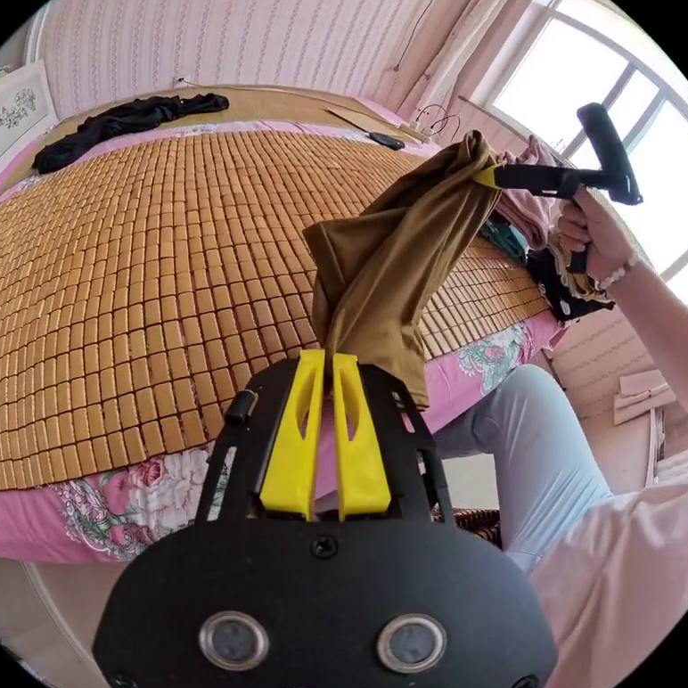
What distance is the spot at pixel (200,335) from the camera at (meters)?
around 0.31 m
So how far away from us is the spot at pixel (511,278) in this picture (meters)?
around 0.68 m
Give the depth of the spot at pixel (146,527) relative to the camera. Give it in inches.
around 7 in
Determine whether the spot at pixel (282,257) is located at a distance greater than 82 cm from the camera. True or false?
false
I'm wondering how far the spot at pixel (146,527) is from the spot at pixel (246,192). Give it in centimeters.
around 62 cm
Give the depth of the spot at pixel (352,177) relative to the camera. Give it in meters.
around 0.64 m
